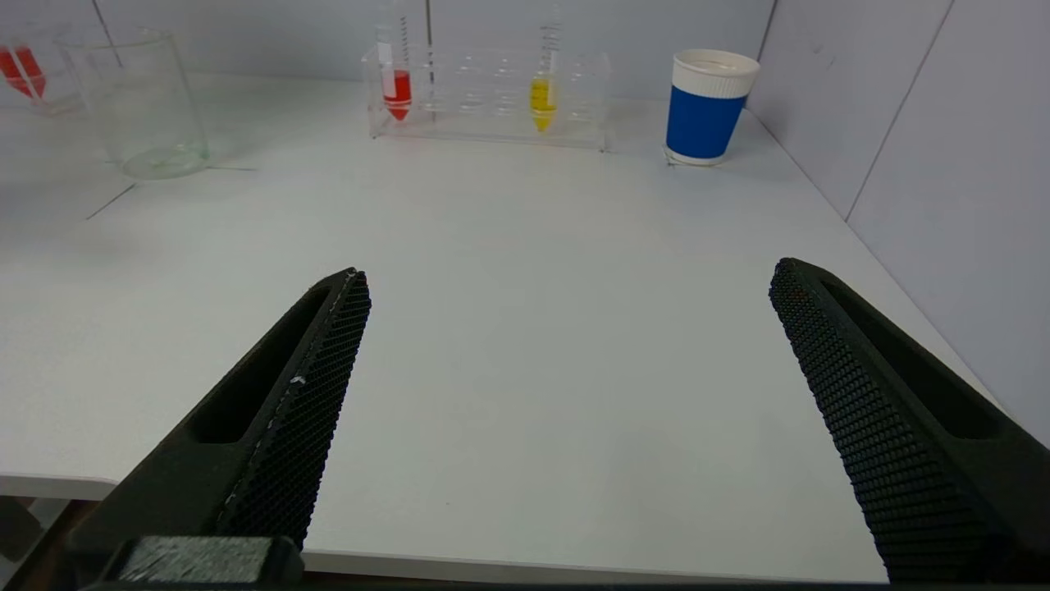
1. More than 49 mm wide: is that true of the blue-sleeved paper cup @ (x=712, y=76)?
Yep
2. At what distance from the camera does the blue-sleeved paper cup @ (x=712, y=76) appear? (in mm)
457 mm
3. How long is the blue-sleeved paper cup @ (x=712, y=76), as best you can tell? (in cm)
11.0 cm
